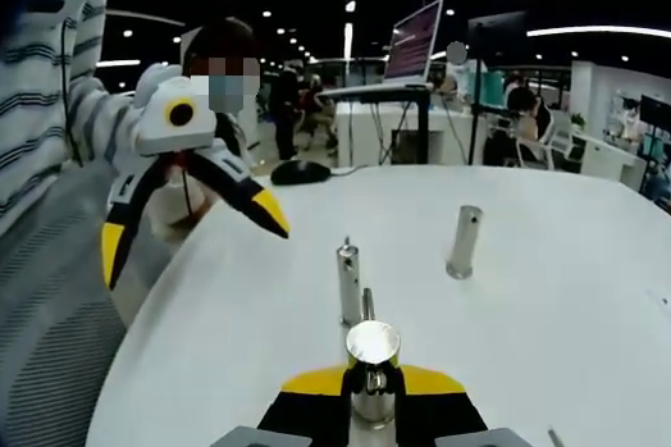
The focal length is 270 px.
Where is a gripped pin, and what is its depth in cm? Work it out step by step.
Position in the image: (371, 357)
Opposite edges: (348, 356), (397, 360)
Size in pixels = √((397 - 348)² + (360 - 356)²) = 49 px
Physical size ≈ 1.8 cm
Distance from the camera = focal length · physical size / size in pixels = 270 · 1.8 / 49 = 9.9 cm
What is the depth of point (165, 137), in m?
0.174
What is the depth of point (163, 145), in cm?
17.8
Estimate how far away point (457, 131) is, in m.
1.822
